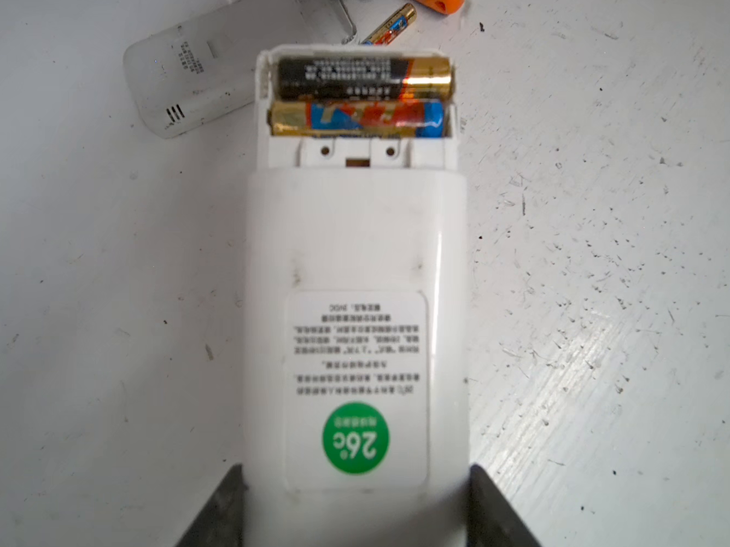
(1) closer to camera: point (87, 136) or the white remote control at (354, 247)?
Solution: white remote control at (354, 247)
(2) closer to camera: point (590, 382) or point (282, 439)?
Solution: point (282, 439)
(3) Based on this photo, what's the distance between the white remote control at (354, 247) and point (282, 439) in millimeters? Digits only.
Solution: 43
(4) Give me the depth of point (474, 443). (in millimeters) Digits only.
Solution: 189
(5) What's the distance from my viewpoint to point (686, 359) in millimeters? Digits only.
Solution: 199
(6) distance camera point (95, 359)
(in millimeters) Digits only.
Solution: 191
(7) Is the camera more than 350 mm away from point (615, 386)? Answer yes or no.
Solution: No
